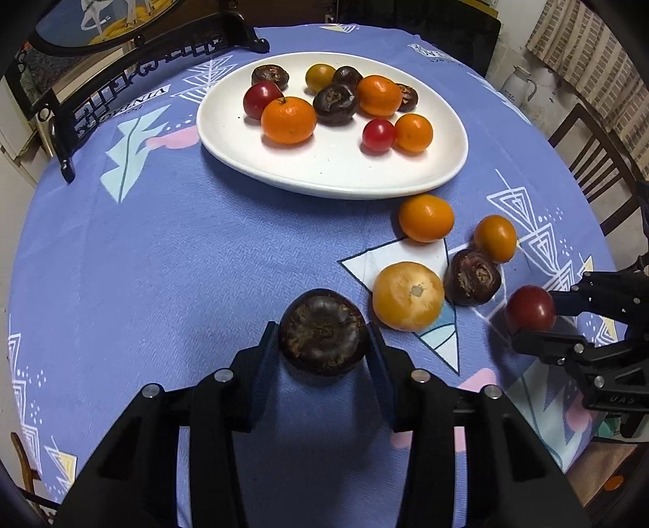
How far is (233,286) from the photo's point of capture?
15.3cm

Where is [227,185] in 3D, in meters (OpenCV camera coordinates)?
(-0.074, -0.065, 0.182)

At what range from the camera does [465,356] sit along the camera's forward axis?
0.14 meters

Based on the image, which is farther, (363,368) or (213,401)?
(363,368)

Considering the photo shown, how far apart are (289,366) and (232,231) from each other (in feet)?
0.33

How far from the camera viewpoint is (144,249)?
15.9 centimetres

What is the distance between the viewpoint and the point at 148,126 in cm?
21.7

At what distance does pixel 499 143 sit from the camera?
235mm

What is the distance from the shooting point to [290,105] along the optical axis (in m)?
0.16

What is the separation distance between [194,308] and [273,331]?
70mm

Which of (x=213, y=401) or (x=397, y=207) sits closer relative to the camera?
(x=213, y=401)

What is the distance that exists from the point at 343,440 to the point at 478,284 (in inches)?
5.13

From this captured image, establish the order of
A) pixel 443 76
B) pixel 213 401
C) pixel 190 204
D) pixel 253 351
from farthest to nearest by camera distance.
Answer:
pixel 443 76, pixel 190 204, pixel 253 351, pixel 213 401

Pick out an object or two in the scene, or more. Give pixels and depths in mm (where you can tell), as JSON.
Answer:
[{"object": "pale yellow fruit", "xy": [408, 295], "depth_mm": 125}, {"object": "wooden chair", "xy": [592, 163]}, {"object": "dark brown fruit", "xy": [323, 329], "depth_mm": 106}, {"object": "white plate", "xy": [333, 171], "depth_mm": 183}, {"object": "black ornamental stand", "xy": [122, 81]}]

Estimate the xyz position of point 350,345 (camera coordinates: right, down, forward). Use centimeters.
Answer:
(1.3, 3.4, 10.4)

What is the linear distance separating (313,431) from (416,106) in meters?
0.32

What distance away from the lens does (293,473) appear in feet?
0.36

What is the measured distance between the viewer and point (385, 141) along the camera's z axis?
0.18 meters
